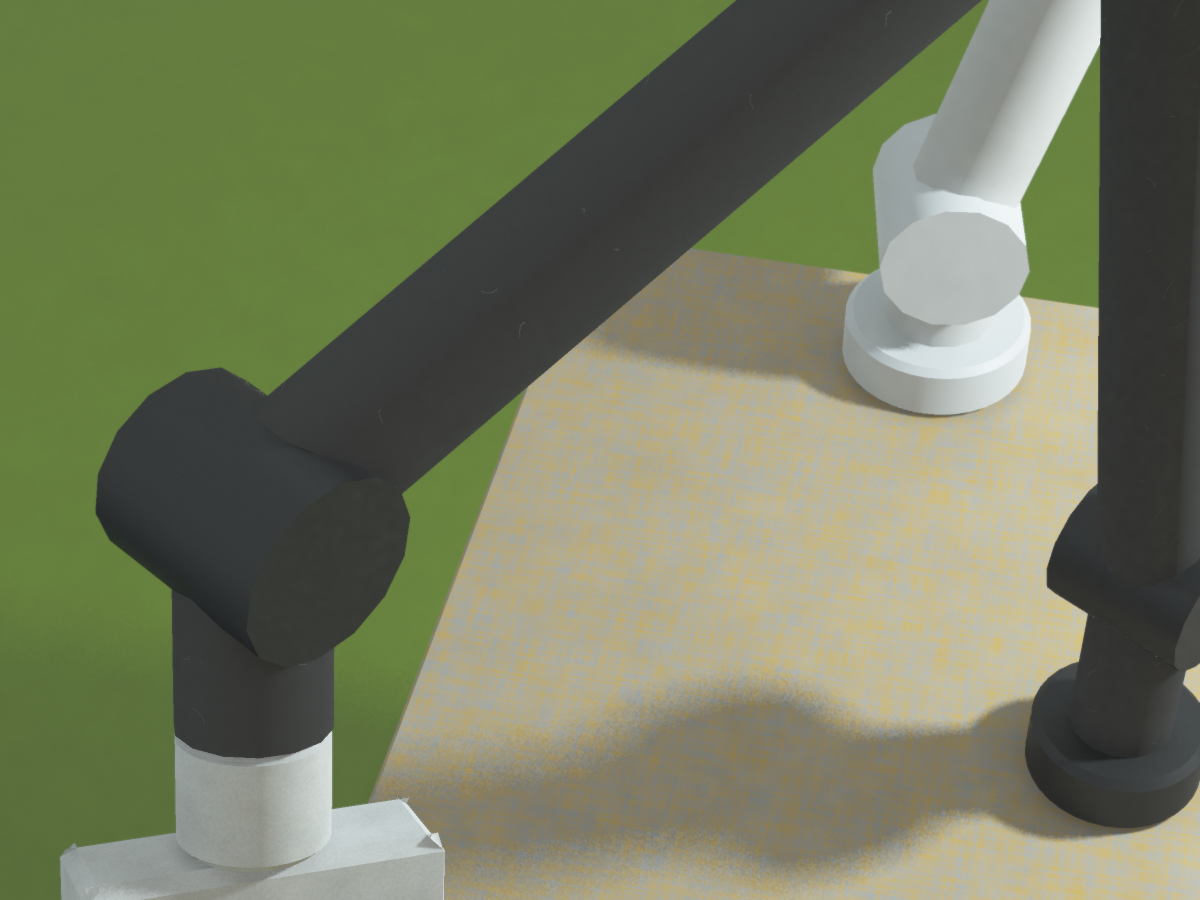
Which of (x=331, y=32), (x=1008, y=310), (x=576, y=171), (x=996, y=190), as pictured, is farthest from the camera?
(x=331, y=32)

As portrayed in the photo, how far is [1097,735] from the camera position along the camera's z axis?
4.082 ft

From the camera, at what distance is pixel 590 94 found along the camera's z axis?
2.891 meters

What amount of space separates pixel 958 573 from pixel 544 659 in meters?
0.227

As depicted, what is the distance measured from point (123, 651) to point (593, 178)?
1.583 meters

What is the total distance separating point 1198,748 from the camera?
1.252 metres

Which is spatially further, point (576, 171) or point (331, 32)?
point (331, 32)

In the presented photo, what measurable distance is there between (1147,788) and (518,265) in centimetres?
57.8

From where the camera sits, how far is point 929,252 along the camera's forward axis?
4.591 ft

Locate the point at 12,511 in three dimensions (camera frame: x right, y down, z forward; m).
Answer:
(-0.545, 0.057, 2.417)

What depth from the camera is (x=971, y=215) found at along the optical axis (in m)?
1.381

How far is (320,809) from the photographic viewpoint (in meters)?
0.819

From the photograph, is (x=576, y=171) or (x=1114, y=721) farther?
(x=1114, y=721)

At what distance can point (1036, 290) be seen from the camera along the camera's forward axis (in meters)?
2.646

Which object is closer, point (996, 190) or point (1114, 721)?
point (1114, 721)

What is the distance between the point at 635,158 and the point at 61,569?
166.5 cm

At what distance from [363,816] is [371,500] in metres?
0.129

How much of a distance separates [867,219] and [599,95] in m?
0.357

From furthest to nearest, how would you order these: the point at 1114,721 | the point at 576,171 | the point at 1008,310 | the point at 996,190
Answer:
the point at 1008,310 > the point at 996,190 > the point at 1114,721 > the point at 576,171

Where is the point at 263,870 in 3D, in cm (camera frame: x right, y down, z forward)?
(-10.5, 13.1, 81.3)

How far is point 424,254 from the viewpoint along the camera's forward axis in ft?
8.821

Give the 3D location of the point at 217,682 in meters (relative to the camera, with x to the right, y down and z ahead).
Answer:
(-0.116, 0.071, 0.791)

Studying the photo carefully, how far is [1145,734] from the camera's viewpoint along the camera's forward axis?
4.056 feet
